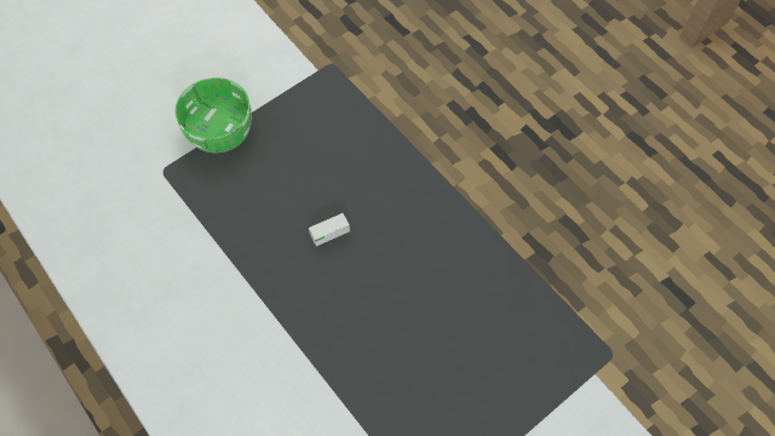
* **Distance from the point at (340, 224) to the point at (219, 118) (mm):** 269
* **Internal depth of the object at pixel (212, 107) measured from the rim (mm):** 41
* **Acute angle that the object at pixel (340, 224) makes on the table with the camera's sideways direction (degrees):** 27
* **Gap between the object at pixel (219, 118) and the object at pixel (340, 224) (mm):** 182
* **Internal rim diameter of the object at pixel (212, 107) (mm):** 106
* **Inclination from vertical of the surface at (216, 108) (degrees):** 90
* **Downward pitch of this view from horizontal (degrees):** 63
